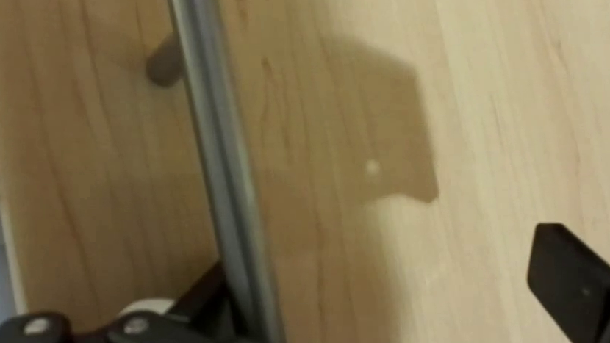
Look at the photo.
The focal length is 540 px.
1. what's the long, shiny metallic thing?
a bar handle
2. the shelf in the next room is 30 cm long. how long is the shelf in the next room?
it's 30 cm long.
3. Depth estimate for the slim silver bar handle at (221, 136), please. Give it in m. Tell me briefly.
The camera is separated from the slim silver bar handle at (221, 136) by 0.127m.
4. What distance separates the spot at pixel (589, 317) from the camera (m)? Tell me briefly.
The spot at pixel (589, 317) sits 0.131m from the camera.
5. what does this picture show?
a close-up of a silver bar handle on a pale wooden surface, with black gripper parts at the edges.
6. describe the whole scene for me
a silver metal bar handle runs across a light wood-grain surface, with a post visible beside it. black gripper parts poke in at the bottom left and the right edge, and a soft shadow falls on the wood. the view is close up and a bit blurry.
